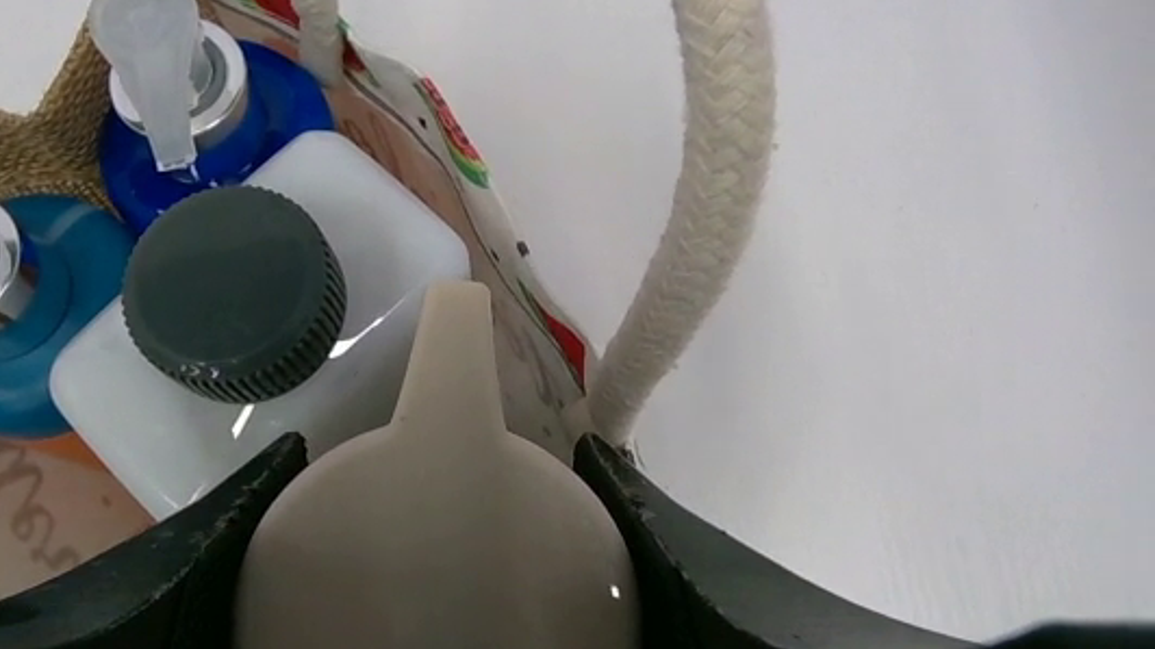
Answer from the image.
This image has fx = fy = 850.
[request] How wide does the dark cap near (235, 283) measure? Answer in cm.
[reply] 3.6 centimetres
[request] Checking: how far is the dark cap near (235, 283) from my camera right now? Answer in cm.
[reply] 13.5 centimetres
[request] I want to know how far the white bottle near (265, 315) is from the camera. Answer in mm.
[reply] 133 millimetres
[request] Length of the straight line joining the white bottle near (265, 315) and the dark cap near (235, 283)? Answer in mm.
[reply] 8 millimetres
